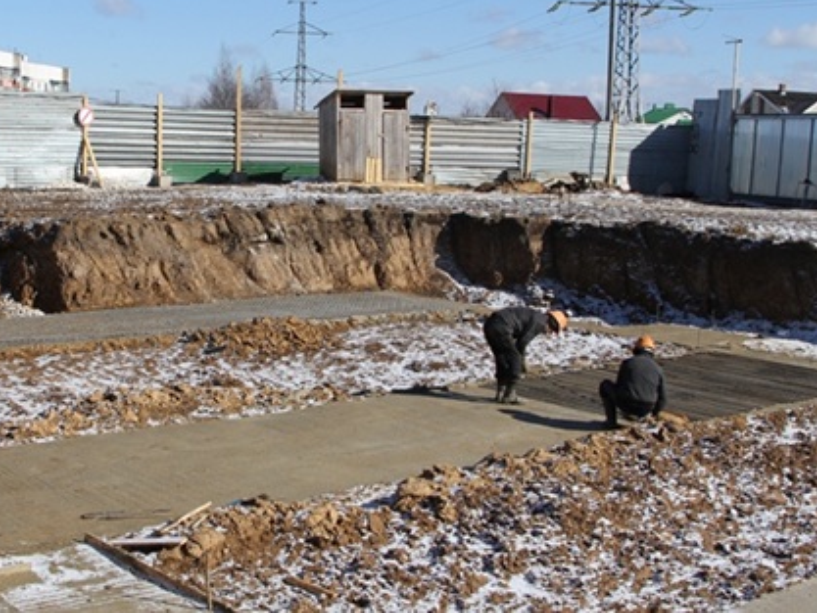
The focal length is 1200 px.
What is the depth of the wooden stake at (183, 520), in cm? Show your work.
Edges: (153, 536), (213, 503)
Physical span ≈ 45.5 cm
Span in the image = √((213 - 153)² + (536 - 503)²) = 68 px
Distance from the camera = focal length · physical span / span in the image = 1200 · 45.5 / 68 = 802.9 cm
